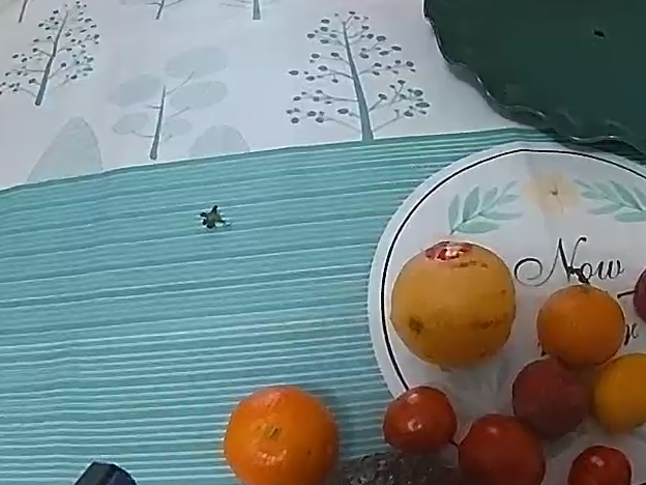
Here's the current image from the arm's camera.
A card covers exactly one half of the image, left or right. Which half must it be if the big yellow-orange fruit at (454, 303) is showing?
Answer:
left
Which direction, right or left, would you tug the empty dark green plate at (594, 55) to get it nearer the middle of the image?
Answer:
left
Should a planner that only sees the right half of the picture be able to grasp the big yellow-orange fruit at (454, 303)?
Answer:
yes
